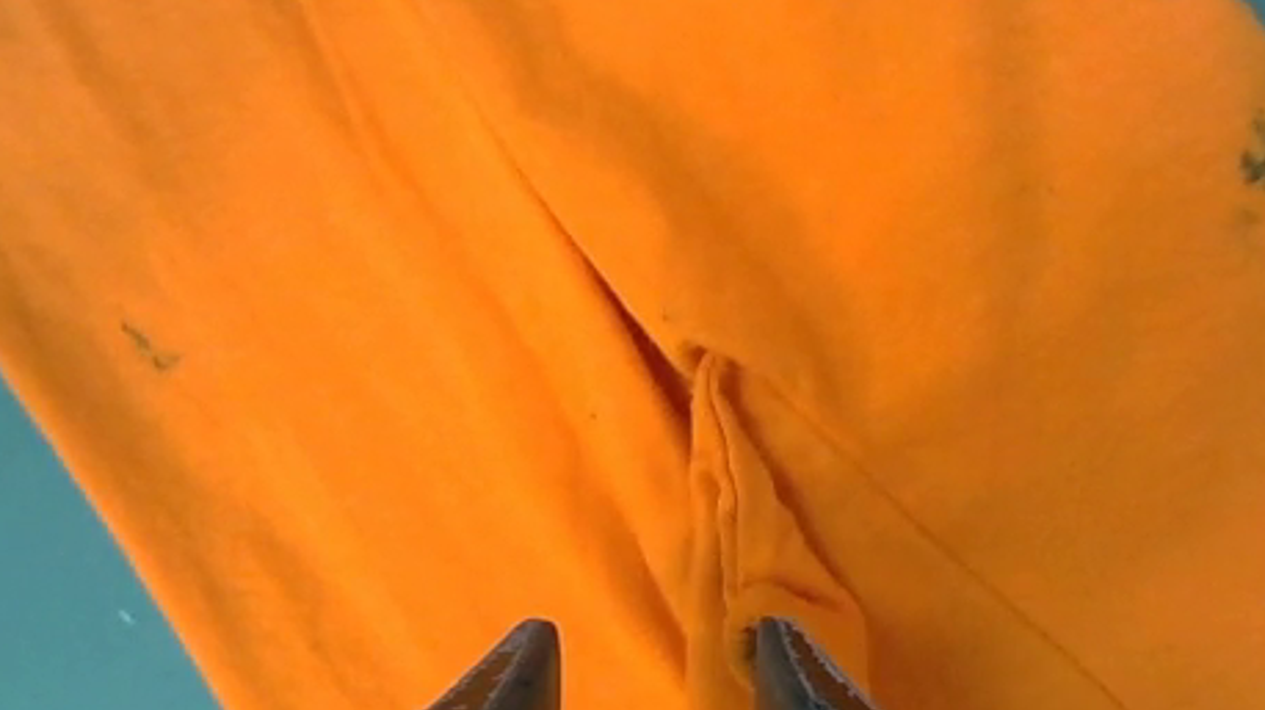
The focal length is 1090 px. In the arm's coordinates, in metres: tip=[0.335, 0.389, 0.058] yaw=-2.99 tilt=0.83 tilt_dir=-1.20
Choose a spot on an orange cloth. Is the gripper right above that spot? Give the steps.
Orange cloth: at (647, 238)
Going straight down, the gripper lands at: (696, 613)
Offset right in the picture ≈ -0.008 m
Offset up in the picture ≈ 0.059 m
Picture right, in the arm's axes = (cos(yaw), sin(yaw)) = (cos(-2.99), sin(-2.99)) = (-0.989, -0.151)
Picture up, in the arm's axes = (-sin(yaw), cos(yaw)) = (0.151, -0.989)
Move = offset right × picture right + offset up × picture up = -0.008 × (-0.989, -0.151) + 0.059 × (0.151, -0.989) = (0.017, -0.057) m
Target = tip + move = (0.335, 0.389) + (0.017, -0.057) = (0.352, 0.332) m
Length of the move = √(0.017² + (-0.057)²) = 0.059 m
Lined up (within 0.02 m)? 0.059 ≥ 0.02, so no
